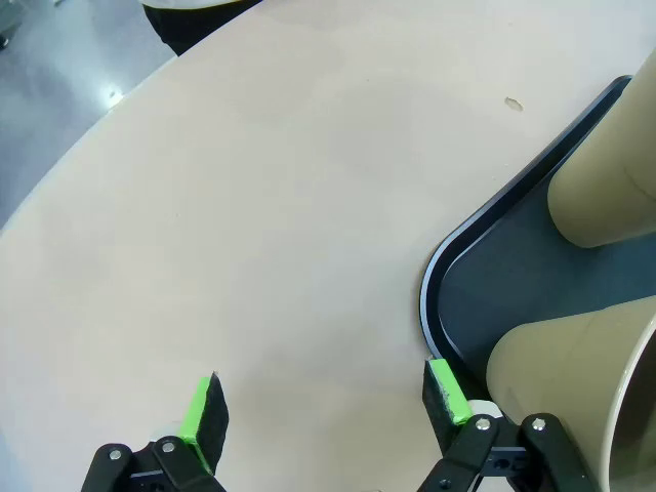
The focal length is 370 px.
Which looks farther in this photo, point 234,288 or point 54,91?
point 54,91

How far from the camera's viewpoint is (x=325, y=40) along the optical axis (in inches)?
10.89

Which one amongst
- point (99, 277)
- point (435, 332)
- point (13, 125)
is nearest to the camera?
point (435, 332)

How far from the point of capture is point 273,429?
0.718ft

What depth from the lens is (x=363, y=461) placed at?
0.21 metres

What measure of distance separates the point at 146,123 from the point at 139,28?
1.52m

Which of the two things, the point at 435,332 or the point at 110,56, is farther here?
the point at 110,56

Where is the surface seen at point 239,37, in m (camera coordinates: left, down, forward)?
(0.072, -0.190, 0.284)

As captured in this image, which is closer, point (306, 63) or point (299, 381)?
point (299, 381)

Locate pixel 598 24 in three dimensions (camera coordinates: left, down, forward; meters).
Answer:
(-0.315, -0.261, 0.276)

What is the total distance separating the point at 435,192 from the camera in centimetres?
24.5

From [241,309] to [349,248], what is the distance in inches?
3.15

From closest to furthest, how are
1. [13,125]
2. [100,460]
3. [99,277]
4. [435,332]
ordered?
[100,460]
[435,332]
[99,277]
[13,125]

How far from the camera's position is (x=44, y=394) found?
0.23 m

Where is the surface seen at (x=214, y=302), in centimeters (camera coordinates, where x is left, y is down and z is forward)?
(7.0, 3.2, 23.8)

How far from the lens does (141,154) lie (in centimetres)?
26.5

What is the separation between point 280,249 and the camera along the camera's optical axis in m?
0.24

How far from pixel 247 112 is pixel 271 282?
5.16 inches

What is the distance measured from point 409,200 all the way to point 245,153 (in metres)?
0.12

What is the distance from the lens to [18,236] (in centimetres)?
26.2

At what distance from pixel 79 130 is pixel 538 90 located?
5.064 ft

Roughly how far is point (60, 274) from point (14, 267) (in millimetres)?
67

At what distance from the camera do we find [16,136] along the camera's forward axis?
4.110 feet
